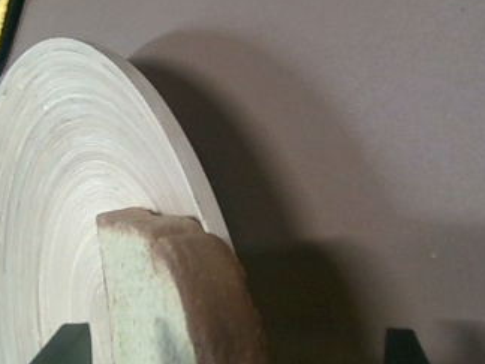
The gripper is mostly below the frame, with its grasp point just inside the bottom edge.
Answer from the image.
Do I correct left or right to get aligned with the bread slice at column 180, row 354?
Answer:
left
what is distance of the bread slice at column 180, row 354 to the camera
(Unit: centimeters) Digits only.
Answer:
15.2
